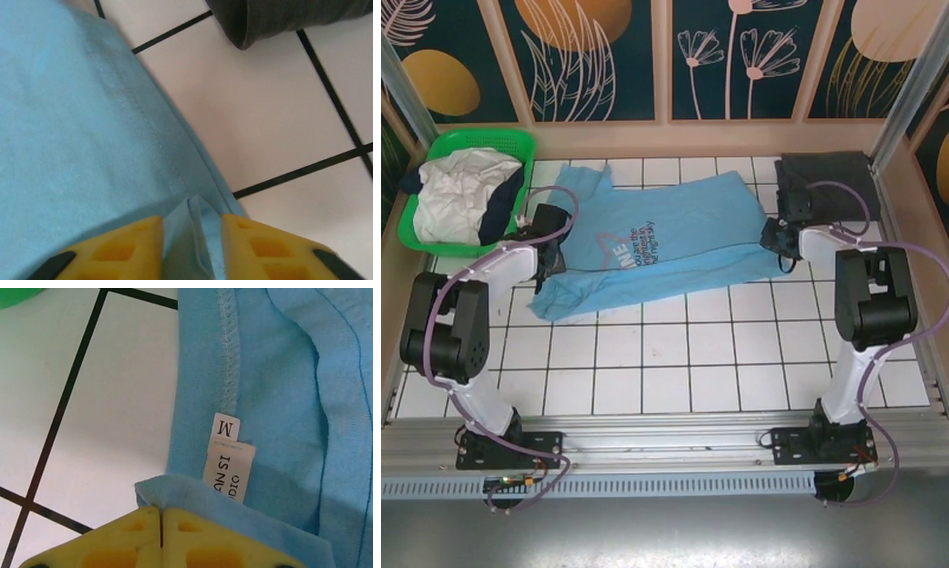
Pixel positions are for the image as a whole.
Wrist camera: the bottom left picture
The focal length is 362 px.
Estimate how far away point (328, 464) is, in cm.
13.0
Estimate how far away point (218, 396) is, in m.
0.141
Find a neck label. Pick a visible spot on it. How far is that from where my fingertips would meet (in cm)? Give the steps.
Where the fingertips would meet: pixel (158, 527), depth ~ 9.4 cm
Neck label: pixel (228, 465), depth ~ 13.7 cm
Ahead = object depth - fingertip depth = 13.7 - 9.4 = 4.3 cm
Right of the fingertips ~ 2.7 cm
Down from the fingertips ~ -0.8 cm
Straight-line distance = sqrt(ahead**2 + right**2 + down**2) = sqrt(4.3**2 + 2.7**2 + (-0.8)**2) = 5.1 cm
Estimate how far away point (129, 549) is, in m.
0.071
